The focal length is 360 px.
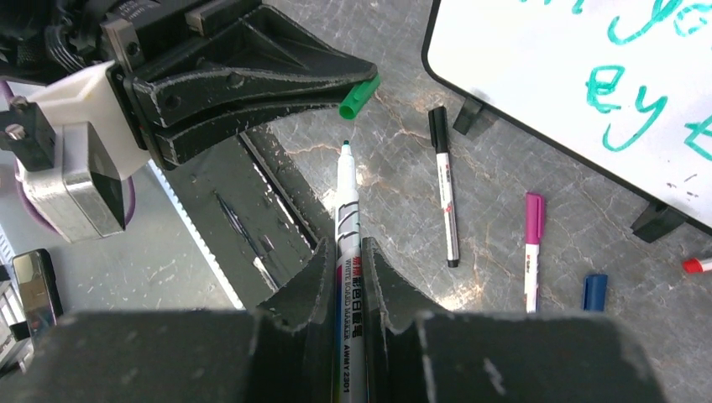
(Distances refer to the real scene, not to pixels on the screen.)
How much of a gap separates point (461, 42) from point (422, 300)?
9.24 inches

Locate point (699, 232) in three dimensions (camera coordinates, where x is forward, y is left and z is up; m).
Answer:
(0.255, -0.245, -0.021)

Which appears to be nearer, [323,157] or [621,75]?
[621,75]

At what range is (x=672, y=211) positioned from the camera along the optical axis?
0.234 metres

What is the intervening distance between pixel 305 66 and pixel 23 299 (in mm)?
647

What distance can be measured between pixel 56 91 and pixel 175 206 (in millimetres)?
309

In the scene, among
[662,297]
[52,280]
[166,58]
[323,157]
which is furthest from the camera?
[52,280]

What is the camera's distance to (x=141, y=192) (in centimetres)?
47.0

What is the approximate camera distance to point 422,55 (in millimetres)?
292

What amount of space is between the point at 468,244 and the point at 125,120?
266 mm

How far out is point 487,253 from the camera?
31.1 cm

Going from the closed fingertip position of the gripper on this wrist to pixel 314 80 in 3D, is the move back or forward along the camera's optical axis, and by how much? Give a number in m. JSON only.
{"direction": "forward", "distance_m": 0.051}

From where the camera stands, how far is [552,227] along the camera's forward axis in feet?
0.955

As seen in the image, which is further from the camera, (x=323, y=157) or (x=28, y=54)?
(x=323, y=157)

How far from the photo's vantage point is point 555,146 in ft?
0.882

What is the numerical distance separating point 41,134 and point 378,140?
0.825 ft

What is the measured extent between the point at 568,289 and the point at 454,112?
0.566 ft

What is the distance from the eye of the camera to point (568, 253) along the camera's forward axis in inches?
11.32

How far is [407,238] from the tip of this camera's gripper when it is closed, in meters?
0.196

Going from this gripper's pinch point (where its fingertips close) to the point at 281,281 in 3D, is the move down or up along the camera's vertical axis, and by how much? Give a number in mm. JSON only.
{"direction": "down", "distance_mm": 68}

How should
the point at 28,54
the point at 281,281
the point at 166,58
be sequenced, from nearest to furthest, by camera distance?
1. the point at 166,58
2. the point at 28,54
3. the point at 281,281

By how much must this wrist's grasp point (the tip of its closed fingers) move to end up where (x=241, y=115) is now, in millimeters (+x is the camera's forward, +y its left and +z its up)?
(53, 62, 66)

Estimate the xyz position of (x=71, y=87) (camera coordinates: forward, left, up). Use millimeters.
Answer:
(159, 125, 51)

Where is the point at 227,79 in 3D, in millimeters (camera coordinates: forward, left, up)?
(183, 64, 63)

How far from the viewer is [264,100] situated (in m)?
0.204

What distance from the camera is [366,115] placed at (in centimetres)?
34.7

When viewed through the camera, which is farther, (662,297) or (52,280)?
(52,280)
